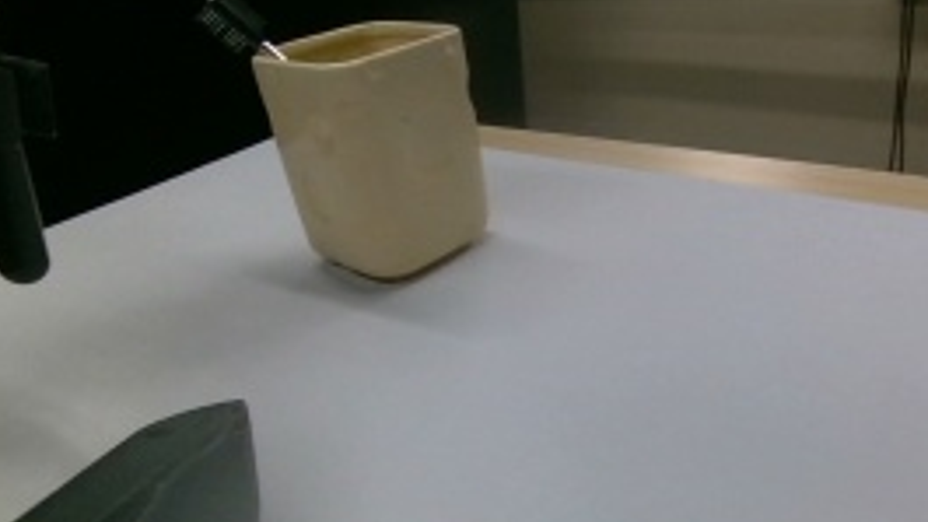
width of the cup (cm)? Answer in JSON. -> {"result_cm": 10}
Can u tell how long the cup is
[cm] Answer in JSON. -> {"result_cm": 14}
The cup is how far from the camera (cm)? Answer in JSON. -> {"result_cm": 33}
